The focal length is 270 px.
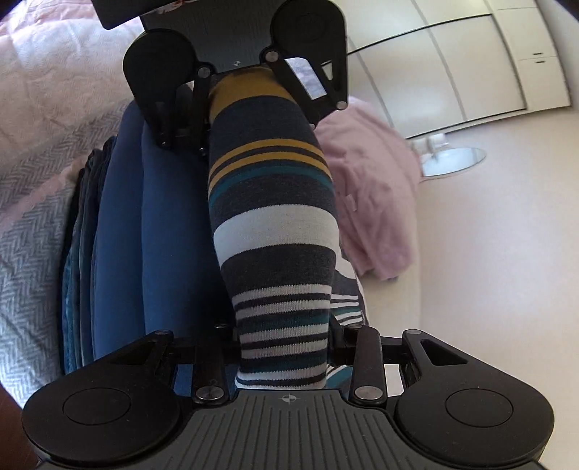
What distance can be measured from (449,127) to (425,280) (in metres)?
1.706

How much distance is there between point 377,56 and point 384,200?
1665mm

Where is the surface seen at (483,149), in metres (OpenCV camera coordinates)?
(1.285, -0.683, 1.384)

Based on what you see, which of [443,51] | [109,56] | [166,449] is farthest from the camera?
[443,51]

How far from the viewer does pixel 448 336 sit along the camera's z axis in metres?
0.715

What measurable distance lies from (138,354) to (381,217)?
745 mm

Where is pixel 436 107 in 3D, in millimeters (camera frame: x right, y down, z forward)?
(1188, -1183, 1767)

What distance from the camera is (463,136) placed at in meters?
1.644

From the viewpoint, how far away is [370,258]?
2.437 feet

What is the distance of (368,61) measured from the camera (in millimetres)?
1691

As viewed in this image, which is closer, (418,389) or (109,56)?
(418,389)

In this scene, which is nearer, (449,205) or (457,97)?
(449,205)

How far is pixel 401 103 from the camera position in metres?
1.862

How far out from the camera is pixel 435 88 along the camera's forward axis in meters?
1.653

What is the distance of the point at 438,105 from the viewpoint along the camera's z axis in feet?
5.741

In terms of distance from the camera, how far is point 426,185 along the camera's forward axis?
140.6 centimetres

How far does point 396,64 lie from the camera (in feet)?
5.357

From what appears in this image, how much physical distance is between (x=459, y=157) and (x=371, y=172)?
1189 mm

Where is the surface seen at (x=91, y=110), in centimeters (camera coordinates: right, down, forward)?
(-34.7, -24.2, 31.6)

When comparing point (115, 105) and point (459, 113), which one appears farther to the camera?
point (459, 113)

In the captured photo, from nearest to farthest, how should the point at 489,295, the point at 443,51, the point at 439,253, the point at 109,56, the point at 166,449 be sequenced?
the point at 166,449 → the point at 109,56 → the point at 489,295 → the point at 439,253 → the point at 443,51

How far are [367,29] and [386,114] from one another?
0.761m

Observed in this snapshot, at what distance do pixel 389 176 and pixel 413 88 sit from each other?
4.918ft
